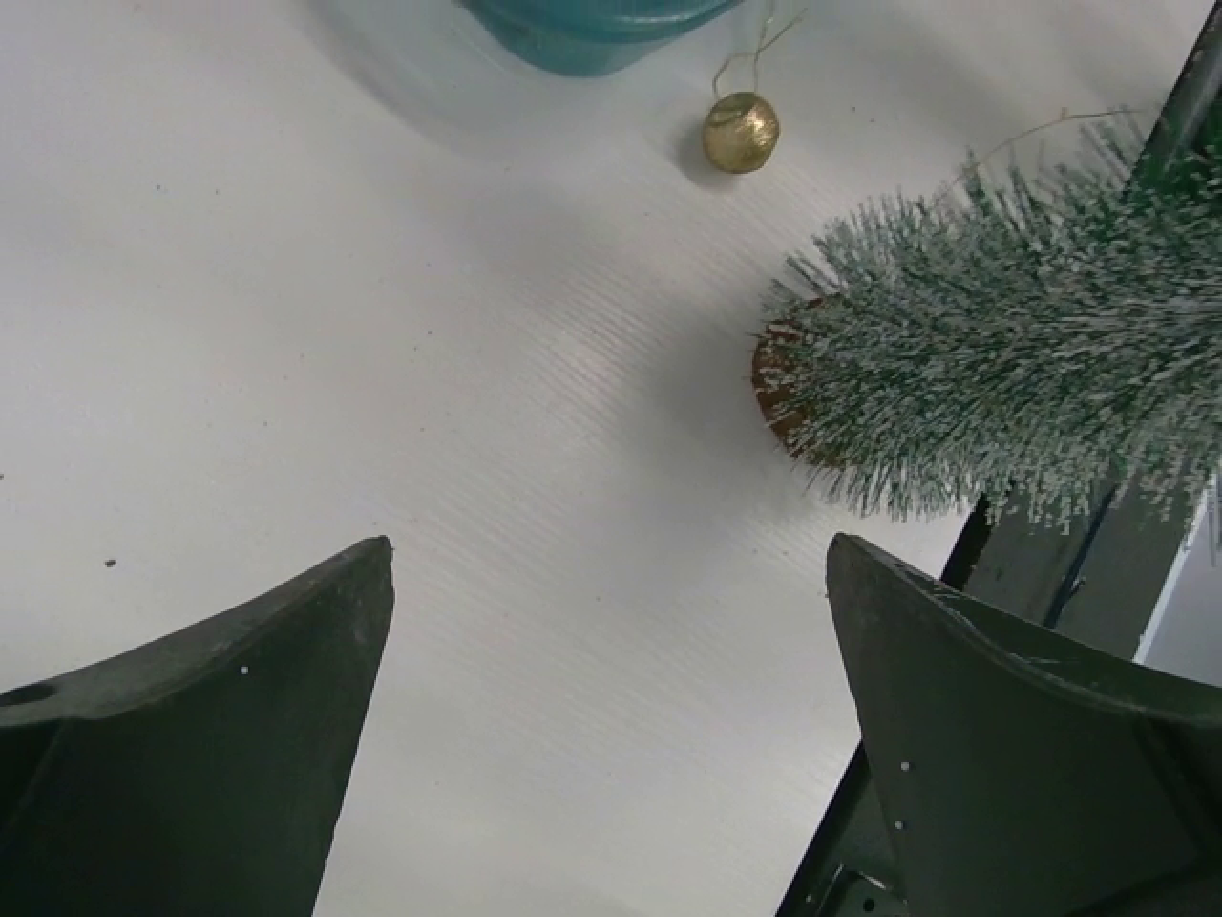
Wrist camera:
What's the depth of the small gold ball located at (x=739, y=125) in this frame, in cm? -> Around 35 centimeters.
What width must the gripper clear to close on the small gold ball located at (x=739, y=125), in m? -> Around 0.04 meters.
